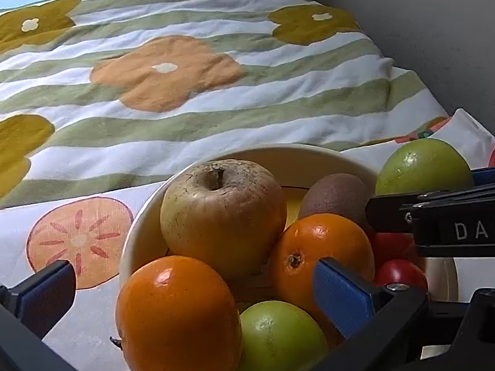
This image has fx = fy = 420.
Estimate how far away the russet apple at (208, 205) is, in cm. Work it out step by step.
Physical span ≈ 6.8 cm
Endpoints: (168, 185), (277, 239)
Span in the image = √((277 - 168)² + (239 - 185)²) = 122 px
Distance from the camera = focal length × physical span / span in the image = 420 × 6.8 / 122 = 23.4 cm
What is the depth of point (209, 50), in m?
0.863
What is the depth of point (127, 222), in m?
0.299
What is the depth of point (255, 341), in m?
0.178
